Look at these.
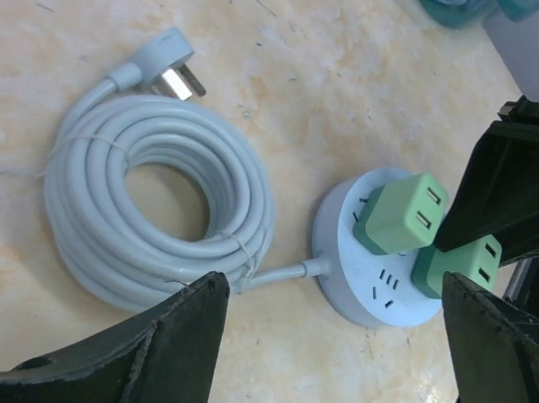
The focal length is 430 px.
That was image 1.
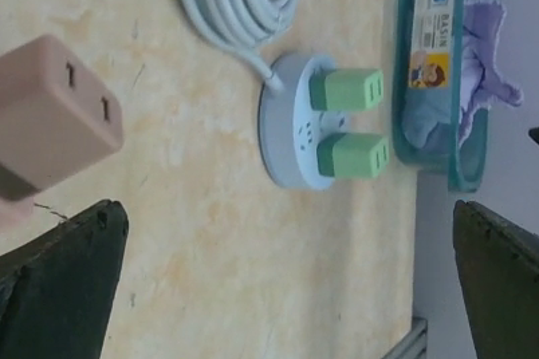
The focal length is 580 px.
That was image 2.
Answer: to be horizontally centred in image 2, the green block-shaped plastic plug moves left.
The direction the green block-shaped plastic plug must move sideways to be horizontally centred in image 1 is left.
